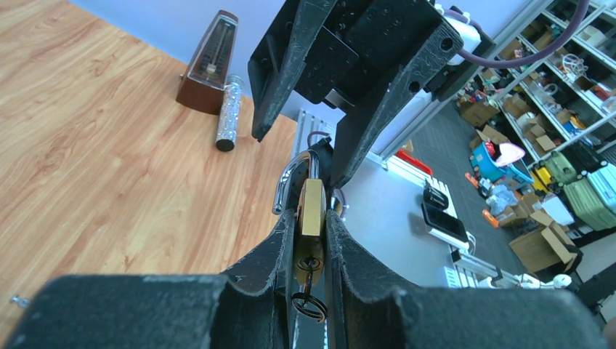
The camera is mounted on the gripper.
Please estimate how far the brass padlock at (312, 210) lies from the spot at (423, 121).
829mm.
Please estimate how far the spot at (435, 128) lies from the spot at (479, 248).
1695mm.
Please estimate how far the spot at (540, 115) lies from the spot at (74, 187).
5083mm.
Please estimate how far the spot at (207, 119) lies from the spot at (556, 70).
4948mm.
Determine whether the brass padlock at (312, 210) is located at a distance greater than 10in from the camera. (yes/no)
No.
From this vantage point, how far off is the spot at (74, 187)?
453mm.
